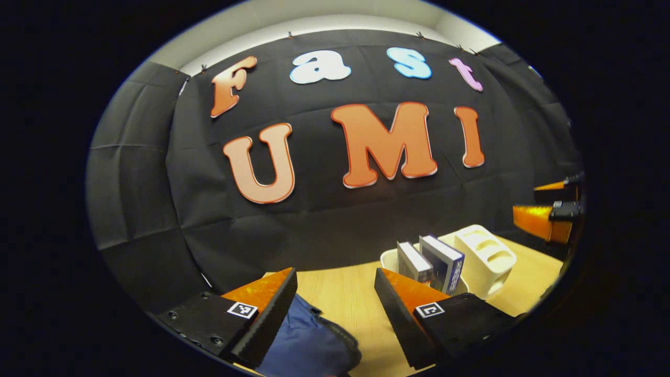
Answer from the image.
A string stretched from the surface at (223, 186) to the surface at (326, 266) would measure 25.4 in.
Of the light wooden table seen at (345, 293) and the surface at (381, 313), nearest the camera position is the surface at (381, 313).
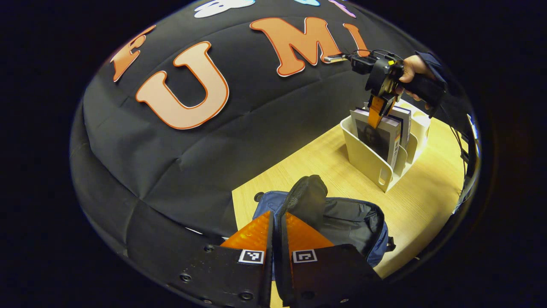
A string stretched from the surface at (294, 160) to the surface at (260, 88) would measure 16.2 in.
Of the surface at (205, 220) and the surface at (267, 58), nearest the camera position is the surface at (267, 58).
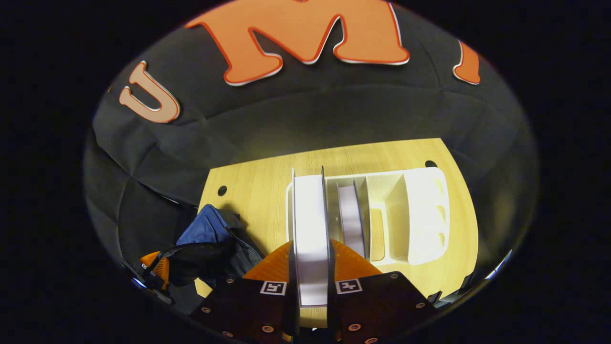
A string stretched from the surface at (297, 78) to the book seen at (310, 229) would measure 11.6 in.
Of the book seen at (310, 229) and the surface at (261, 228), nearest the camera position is the book seen at (310, 229).
